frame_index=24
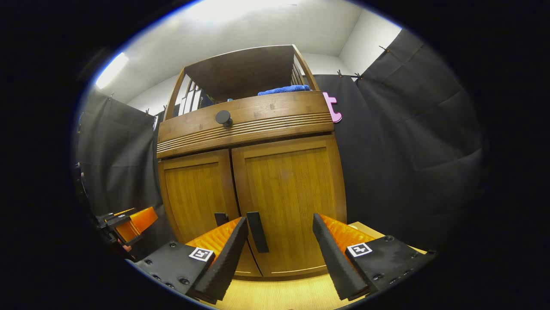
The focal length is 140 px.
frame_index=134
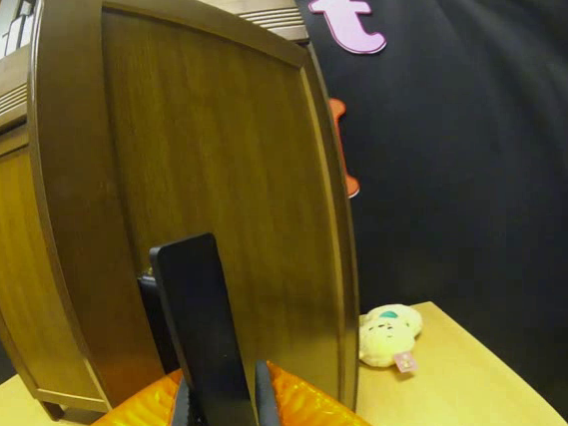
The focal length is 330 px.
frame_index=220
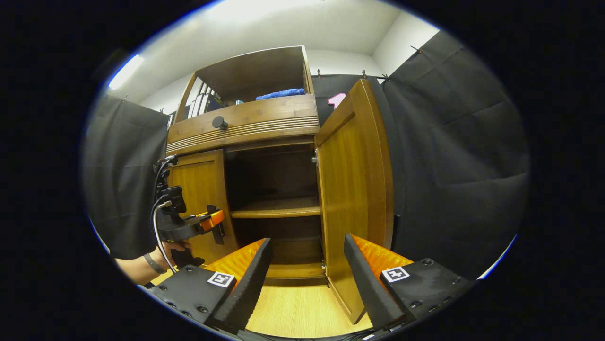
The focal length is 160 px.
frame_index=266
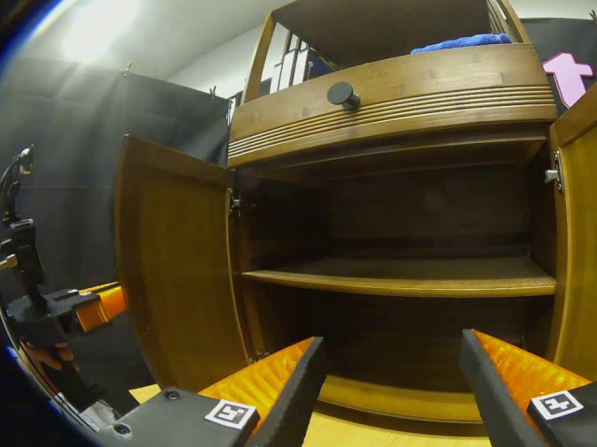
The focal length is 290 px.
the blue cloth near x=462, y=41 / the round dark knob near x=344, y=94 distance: 21.8 centimetres
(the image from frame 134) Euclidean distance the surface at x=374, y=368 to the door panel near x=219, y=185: 57.0 centimetres
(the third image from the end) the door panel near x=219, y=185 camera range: 18.0 centimetres
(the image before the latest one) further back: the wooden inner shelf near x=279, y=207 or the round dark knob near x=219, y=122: the wooden inner shelf
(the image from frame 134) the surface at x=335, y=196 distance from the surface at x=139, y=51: 22.0 centimetres
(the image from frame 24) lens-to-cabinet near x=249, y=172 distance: 32.6 centimetres
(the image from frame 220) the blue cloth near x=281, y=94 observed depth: 42.4 centimetres
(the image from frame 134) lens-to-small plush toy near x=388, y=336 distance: 56.8 centimetres
